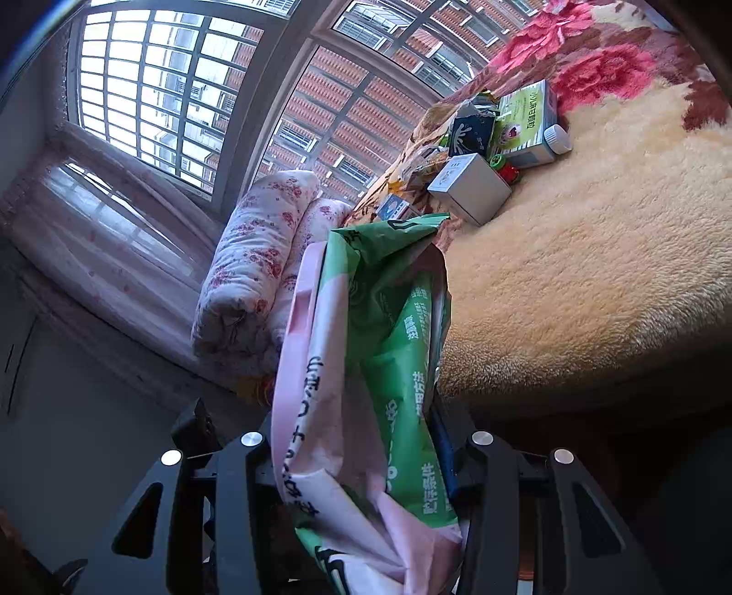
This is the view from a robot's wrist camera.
What is the distance between the camera and pixel (191,171)? [inches] Roughly is fine. Reply in plain English. 41 inches or so.
Depth of pixel (177,399) from the viewer? [inches] Roughly is fine. Reply in plain English. 39 inches, roughly.
Is pixel (145,227) at less than 10 inches from the camera? No.
i need the depth for pixel (441,205)
[inches] Roughly is fine. Reply in plain English. Depth: 15 inches.
Where along the depth axis is pixel (531,411), counting from the camera? [inches] Roughly is fine. Reply in plain English. Pixel (531,411) sits about 7 inches away.
Camera distance of pixel (207,310)? [inches] Roughly is fine. Reply in plain English. Estimated at 24 inches.
